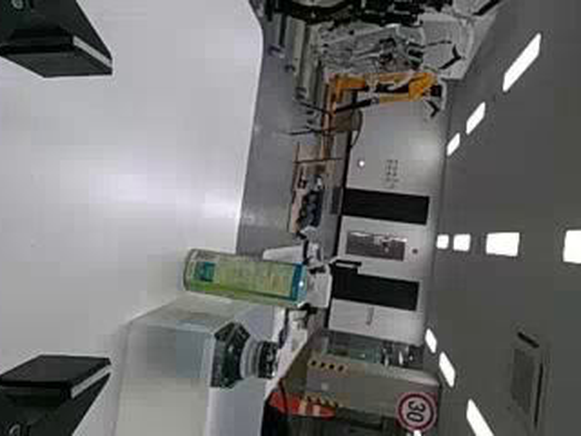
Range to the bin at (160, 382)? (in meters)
Roughly 0.378 m from the viewpoint.
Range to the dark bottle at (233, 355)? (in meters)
Roughly 0.403 m from the viewpoint.
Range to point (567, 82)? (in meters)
Roughly 3.930 m from the viewpoint.
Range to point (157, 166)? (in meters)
Roughly 0.411 m from the viewpoint.
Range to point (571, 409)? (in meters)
Roughly 3.079 m from the viewpoint.
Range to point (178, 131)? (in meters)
Roughly 0.448 m from the viewpoint.
